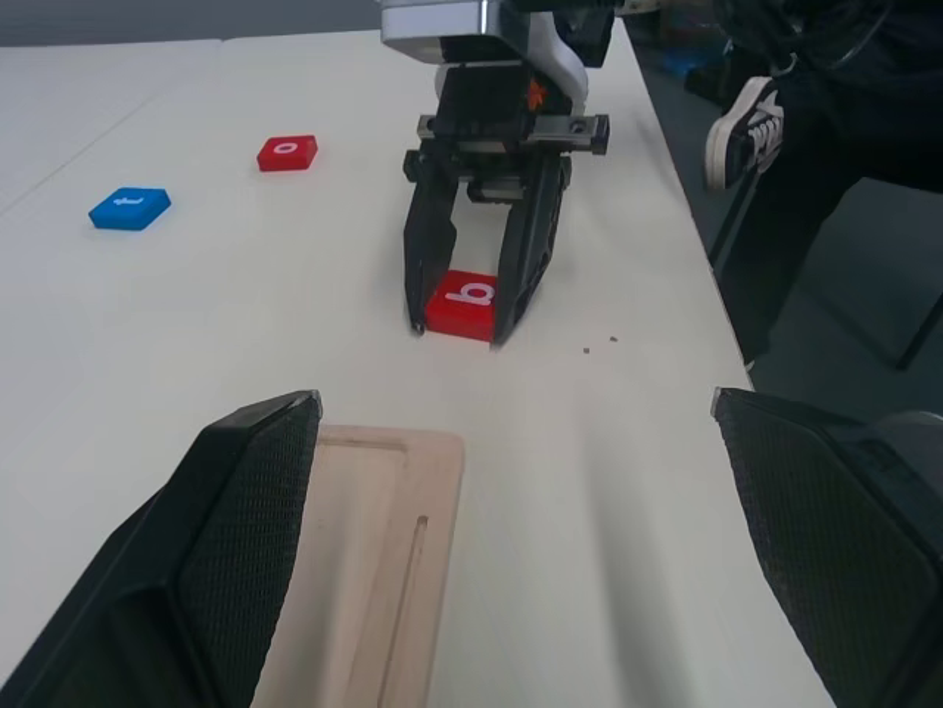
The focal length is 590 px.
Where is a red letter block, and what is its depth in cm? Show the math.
Position in the image: (460, 310)
Edges: (432, 299), (494, 309)
Size in pixels = sqrt((494 - 432)^2 + (309 - 299)^2) = 63 px
Physical size: about 2.6 cm
Depth = focal length * physical size / size in pixels = 590 * 2.6 / 63 = 24.3 cm
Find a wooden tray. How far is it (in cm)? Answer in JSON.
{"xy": [358, 623], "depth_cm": 15.2}
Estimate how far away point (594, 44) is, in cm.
25.3
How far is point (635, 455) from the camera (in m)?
0.19
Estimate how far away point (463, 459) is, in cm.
18.8
